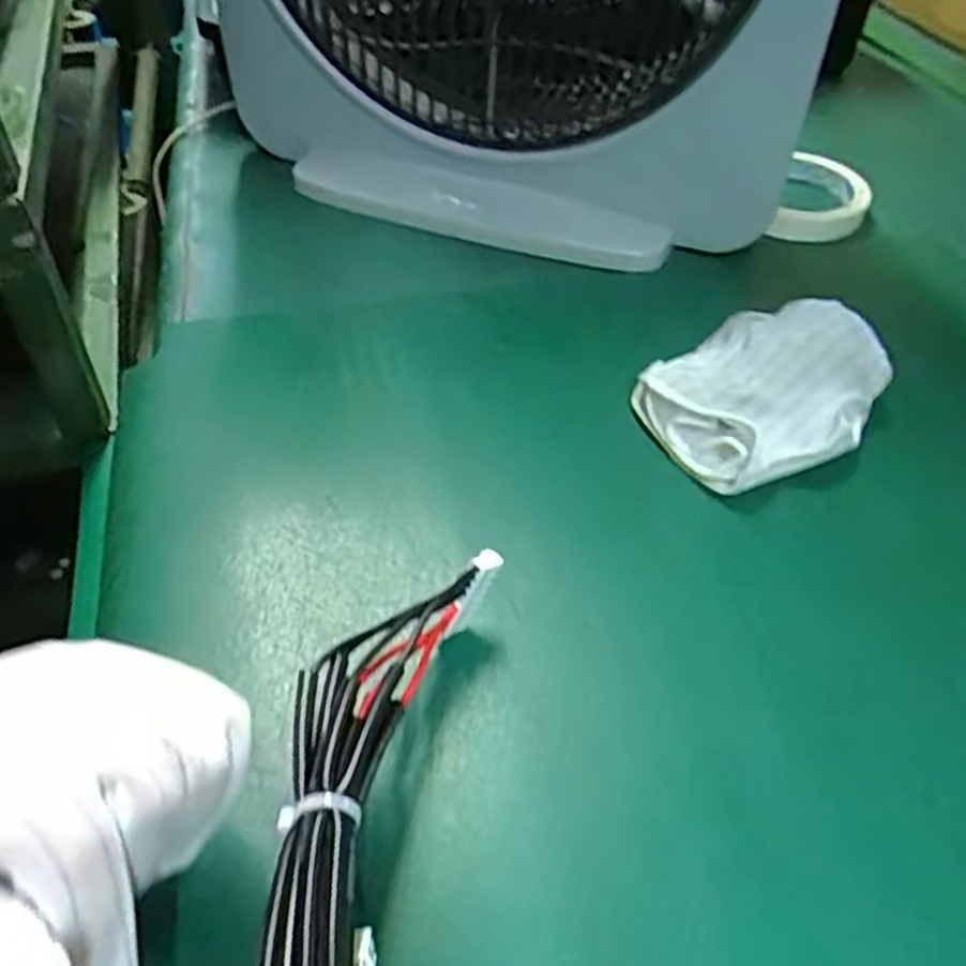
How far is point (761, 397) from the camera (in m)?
0.39
